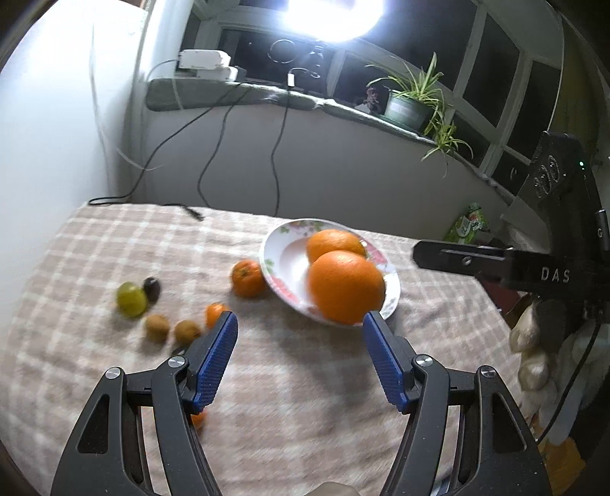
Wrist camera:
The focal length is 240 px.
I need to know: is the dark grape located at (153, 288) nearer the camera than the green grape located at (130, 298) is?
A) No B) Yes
A
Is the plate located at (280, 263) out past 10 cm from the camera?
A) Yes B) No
A
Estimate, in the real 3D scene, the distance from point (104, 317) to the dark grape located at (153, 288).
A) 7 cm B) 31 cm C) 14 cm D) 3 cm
A
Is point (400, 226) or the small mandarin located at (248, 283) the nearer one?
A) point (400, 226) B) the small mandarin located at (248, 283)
B
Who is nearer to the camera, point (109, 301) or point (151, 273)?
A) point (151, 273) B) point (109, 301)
B
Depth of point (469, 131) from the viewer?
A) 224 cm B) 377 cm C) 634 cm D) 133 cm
D
